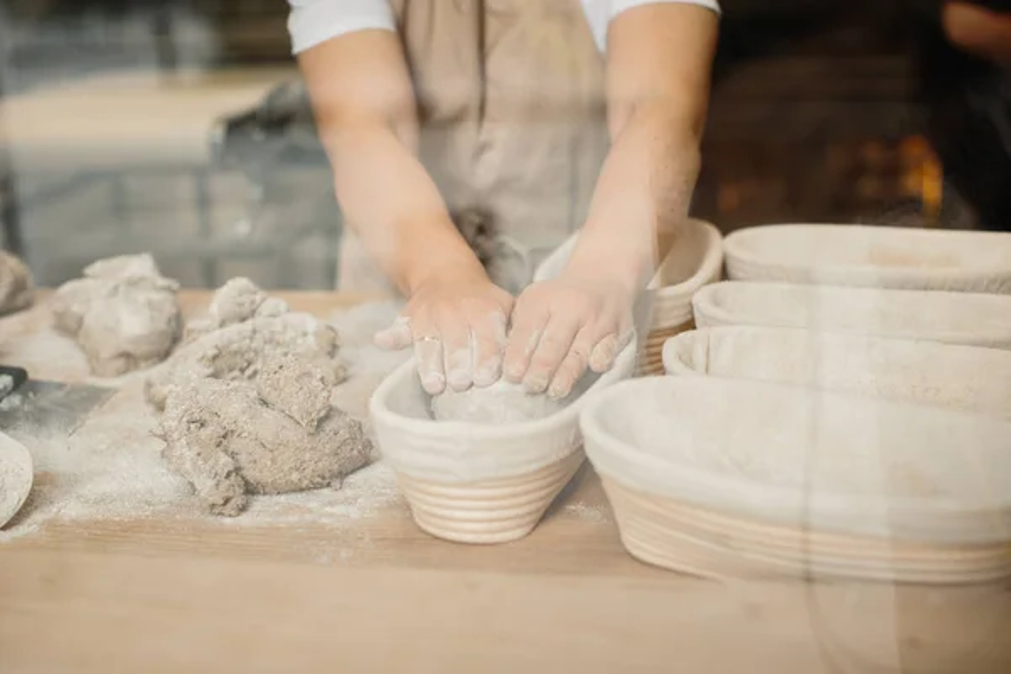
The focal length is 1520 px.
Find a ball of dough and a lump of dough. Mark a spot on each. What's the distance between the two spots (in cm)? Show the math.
Ball of dough: at (494, 405), depth ≈ 103.8 cm
Lump of dough: at (256, 440), depth ≈ 109.0 cm
Offset across the image ≈ 17.3 cm
Depth offset = 109.0 − 103.8 = 5.2 cm
Straight-line distance = √(offset across the image² + depth offset²) = √(17.3² + 5.2²) = 18.1 cm
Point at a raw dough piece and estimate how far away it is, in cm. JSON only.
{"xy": [255, 403], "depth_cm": 110.4}
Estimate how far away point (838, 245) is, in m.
1.163
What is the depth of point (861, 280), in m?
1.130
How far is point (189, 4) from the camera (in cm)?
114.8
